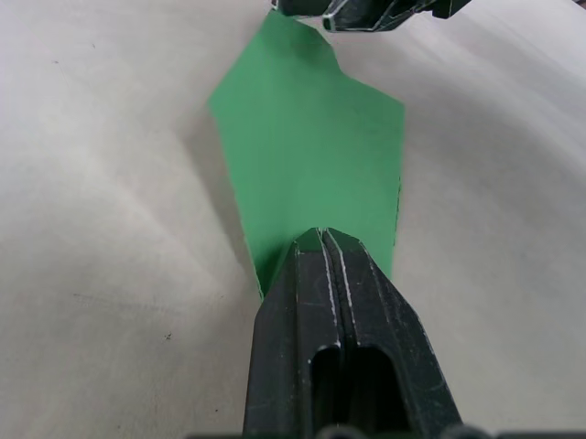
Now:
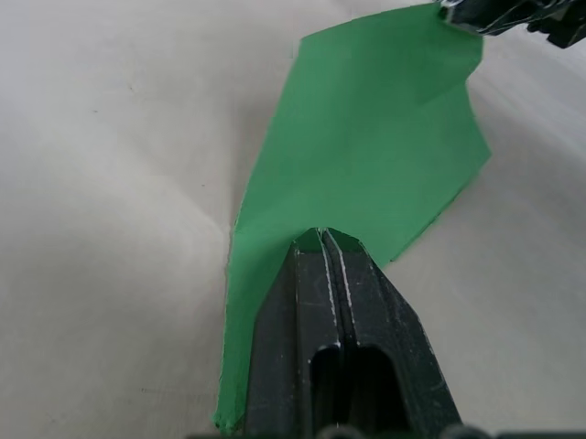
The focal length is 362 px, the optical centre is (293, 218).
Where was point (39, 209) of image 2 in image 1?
[15, 141]
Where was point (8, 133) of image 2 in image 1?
out of view
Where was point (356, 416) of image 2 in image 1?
on the gripper
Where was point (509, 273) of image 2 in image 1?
[463, 229]
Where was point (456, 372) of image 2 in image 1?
hidden
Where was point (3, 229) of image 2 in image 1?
out of view
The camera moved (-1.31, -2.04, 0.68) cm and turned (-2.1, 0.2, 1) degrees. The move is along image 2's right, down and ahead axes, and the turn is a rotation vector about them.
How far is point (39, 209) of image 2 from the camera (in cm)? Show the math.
Same point in image 1: (15, 141)
Lens distortion: small
Without the rotation = (15, 141) rotated by (2.1, -0.2, -1) degrees = (9, 132)
Disparity in y = 132 - 209 = -77 px
Pixels from centre = 132 - 218 = -86 px
Depth = (focal length × move down - pixels from centre × move ahead) / disparity = (362 × (-2.04) - (-86) × 0.68) / (-77) = (-738.48 - (-58.48)) / (-77) = -680 / (-77) = 8.8 cm
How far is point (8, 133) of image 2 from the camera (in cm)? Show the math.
Same point in image 1: out of view, so can't triangulate
Estimated depth ≈ 9.4 cm
